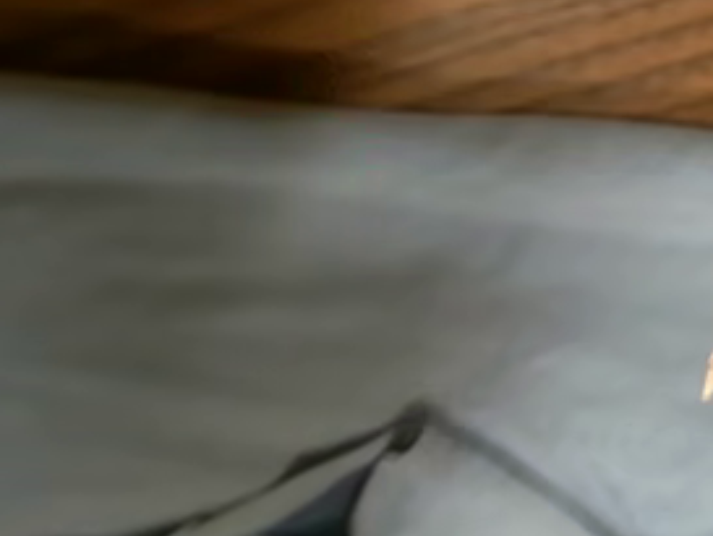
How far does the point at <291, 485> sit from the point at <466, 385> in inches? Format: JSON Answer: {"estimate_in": 1.6}
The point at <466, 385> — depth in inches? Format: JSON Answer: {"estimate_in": 6.9}
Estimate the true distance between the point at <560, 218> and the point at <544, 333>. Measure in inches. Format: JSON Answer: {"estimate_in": 1.0}
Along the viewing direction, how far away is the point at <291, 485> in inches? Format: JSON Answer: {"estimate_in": 7.1}
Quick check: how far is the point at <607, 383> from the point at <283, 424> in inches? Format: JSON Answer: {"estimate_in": 2.7}
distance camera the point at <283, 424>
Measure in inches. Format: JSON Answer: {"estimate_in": 6.9}
